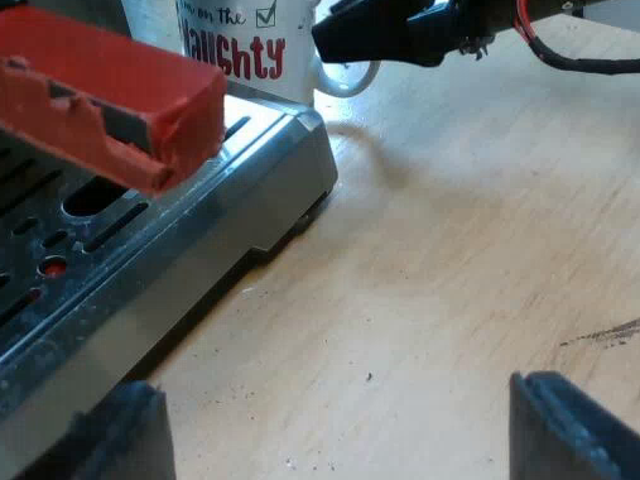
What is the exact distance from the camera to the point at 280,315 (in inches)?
13.97

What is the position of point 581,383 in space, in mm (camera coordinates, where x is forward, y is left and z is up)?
(326, -111, -61)

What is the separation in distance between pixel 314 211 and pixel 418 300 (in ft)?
0.273

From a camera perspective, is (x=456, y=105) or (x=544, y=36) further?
(x=544, y=36)

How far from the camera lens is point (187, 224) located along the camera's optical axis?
32.0 centimetres

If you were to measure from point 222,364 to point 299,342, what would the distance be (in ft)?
0.117

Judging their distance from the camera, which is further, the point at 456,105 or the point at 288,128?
the point at 456,105

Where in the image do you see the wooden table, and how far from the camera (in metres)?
[497, 262], 0.385 metres

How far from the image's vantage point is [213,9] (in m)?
0.426

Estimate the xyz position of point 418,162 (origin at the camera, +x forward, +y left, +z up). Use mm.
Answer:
(451, -58, 46)

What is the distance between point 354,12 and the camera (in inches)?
16.15

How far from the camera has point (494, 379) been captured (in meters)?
0.327

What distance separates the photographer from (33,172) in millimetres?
342

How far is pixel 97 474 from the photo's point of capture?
0.291 feet

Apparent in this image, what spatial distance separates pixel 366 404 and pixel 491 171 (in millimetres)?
186

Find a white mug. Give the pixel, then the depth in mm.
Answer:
(242,19), 426 mm

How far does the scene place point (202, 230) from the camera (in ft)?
1.060

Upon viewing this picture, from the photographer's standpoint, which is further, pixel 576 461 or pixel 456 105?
pixel 456 105

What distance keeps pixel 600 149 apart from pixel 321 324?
22.1 centimetres
